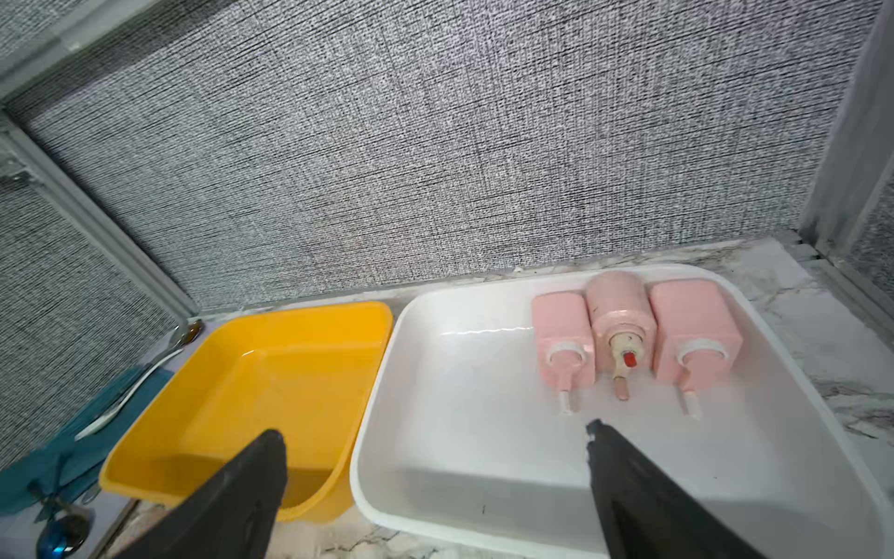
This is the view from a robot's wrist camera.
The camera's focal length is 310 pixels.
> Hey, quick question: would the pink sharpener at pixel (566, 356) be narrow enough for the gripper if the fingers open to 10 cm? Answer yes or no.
Yes.
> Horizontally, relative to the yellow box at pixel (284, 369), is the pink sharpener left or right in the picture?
Right.
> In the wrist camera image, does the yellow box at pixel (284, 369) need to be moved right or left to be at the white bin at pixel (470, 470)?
Right.
